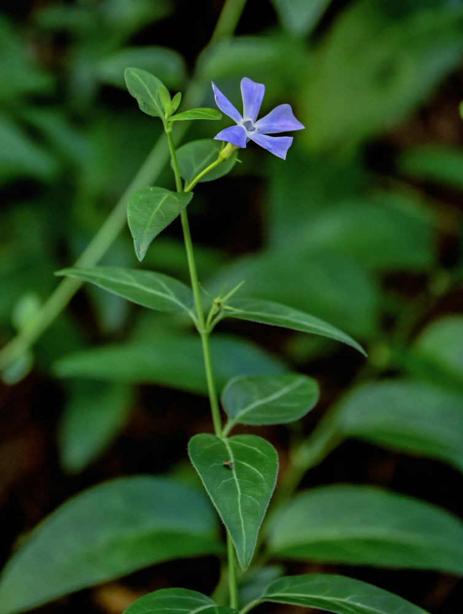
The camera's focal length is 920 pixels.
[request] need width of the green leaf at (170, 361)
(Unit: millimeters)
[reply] 29 millimeters
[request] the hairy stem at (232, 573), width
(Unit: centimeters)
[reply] 0.3 centimeters
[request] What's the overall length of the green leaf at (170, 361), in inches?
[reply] 4.7 inches
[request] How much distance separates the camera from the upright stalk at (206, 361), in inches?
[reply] 13.1 inches
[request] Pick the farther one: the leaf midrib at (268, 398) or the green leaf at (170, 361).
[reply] the green leaf
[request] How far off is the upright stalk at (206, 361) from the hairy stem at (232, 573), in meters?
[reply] 0.077 meters
